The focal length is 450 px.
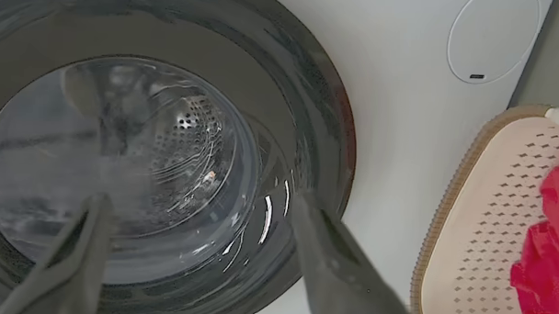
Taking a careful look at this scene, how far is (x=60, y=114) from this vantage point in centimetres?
46.4

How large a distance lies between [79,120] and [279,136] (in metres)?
0.226

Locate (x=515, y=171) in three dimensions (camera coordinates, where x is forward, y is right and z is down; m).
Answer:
(0.489, 0.231, 0.015)

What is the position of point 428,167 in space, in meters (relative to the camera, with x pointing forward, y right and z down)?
(0.645, 0.197, 0.015)

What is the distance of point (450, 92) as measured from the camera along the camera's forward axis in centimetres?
59.6

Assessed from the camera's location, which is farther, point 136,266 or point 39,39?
point 136,266

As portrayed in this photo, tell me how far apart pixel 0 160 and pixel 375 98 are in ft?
1.433

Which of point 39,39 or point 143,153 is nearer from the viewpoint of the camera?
point 39,39

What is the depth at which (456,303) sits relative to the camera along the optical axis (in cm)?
56.8

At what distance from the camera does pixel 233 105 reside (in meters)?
0.482

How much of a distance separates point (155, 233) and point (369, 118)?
1.037 ft

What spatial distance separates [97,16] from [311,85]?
22.2 cm

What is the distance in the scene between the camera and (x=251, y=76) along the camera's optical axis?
0.461 metres

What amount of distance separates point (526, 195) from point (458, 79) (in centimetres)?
16.1

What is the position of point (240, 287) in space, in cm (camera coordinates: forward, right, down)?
(60.8, -5.3, 17.8)

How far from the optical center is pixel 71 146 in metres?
0.494

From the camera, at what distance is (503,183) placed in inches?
19.56

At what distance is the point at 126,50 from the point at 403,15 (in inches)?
11.96

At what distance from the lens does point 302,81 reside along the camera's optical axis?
476 millimetres

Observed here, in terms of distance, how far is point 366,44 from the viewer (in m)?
0.524
